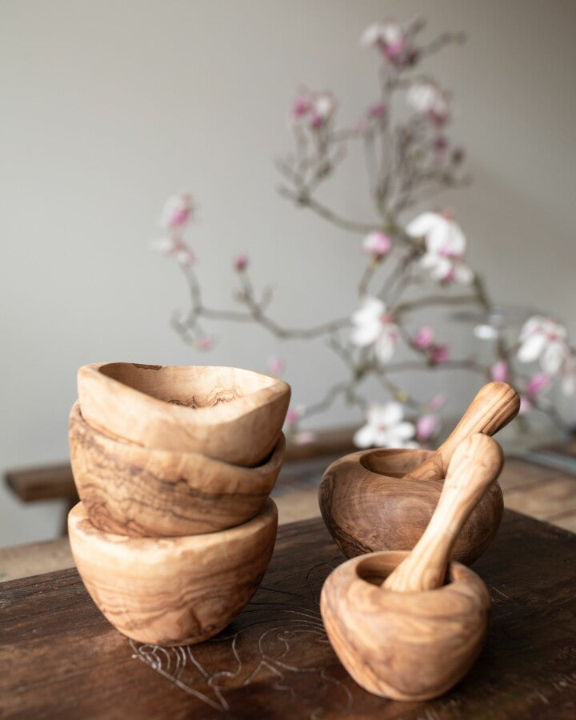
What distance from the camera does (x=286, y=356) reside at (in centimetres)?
167

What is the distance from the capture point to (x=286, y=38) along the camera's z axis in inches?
61.1

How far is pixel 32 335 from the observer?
4.46 ft

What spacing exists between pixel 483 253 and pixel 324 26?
2.29 feet

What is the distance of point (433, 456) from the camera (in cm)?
66

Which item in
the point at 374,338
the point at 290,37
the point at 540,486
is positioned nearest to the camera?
the point at 540,486

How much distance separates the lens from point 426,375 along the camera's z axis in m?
1.91

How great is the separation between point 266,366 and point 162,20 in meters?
0.72

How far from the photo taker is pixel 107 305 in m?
1.42

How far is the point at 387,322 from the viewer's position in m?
1.29

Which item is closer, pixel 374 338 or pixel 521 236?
pixel 374 338

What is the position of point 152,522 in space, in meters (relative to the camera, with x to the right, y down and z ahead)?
(-0.09, 0.11, 0.48)

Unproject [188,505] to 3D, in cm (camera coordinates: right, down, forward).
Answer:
(-6, 9, 48)

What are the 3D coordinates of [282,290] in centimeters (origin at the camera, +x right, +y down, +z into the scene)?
(-1, -15, 164)

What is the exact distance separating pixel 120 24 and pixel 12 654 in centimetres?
117

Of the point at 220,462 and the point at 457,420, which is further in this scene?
the point at 457,420

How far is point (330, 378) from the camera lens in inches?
68.6

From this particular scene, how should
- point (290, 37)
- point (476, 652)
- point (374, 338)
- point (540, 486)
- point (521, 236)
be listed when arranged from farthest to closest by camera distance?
point (521, 236) → point (290, 37) → point (374, 338) → point (540, 486) → point (476, 652)

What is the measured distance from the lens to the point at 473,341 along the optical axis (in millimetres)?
1592

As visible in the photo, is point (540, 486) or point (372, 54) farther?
point (372, 54)

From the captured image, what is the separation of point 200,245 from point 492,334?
24.5 inches

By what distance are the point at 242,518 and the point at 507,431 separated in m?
1.02

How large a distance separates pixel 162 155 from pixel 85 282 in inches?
11.3
